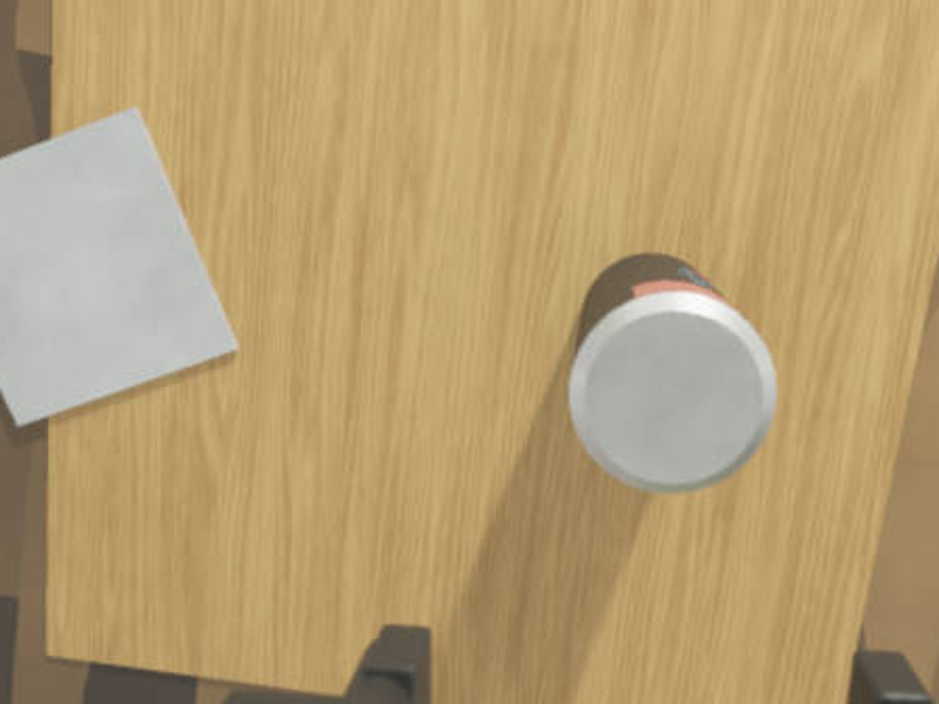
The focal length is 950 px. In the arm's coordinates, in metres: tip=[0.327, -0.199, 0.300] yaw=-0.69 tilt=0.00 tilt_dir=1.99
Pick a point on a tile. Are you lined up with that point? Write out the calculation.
Tile: at (76, 267)
Where the gripper would land: (617, 390)
Gap right in the image ~ -0.215 m
Gap up in the image ~ 0.040 m
Image right, in the arm's axes = (cos(yaw), sin(yaw)) = (cos(-0.69), sin(-0.69)) = (0.771, -0.637)
Image up, in the arm's axes = (-sin(yaw), cos(yaw)) = (0.637, 0.771)
Move = gap right * image right + gap up * image up = -0.215 * (0.771, -0.637) + 0.040 * (0.637, 0.771) = (-0.140, 0.168) m
Goal = tip + move = (0.327, -0.199) + (-0.140, 0.168) = (0.187, -0.031) m
Length of the move = sqrt((-0.140)**2 + 0.168**2) = 0.219 m
Lined up (within 0.02 m)? 0.219 >= 0.02, so no
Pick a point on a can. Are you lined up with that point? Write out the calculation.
Can: at (669, 377)
Where the gripper would land: (617, 390)
Gap right in the image ~ 0.009 m
Gap up in the image ~ 0.035 m
Image right, in the arm's axes = (cos(yaw), sin(yaw)) = (cos(-0.69), sin(-0.69)) = (0.771, -0.637)
Image up, in the arm's axes = (-sin(yaw), cos(yaw)) = (0.637, 0.771)
Move = gap right * image right + gap up * image up = 0.009 * (0.771, -0.637) + 0.035 * (0.637, 0.771) = (0.029, 0.021) m
Goal = tip + move = (0.327, -0.199) + (0.029, 0.021) = (0.356, -0.178) m
Length of the move = sqrt(0.029**2 + 0.021**2) = 0.036 m
Lined up (within 0.02 m)? 0.036 >= 0.02, so no
